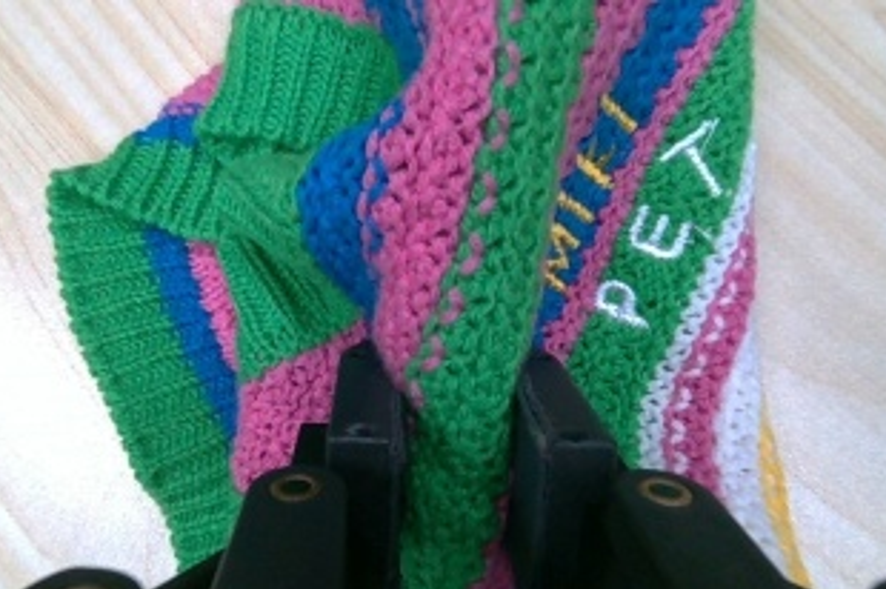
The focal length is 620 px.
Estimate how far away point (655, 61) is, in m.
0.094
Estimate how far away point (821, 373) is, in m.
0.116
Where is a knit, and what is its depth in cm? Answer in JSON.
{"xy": [447, 178], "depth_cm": 7.7}
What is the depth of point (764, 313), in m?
0.116
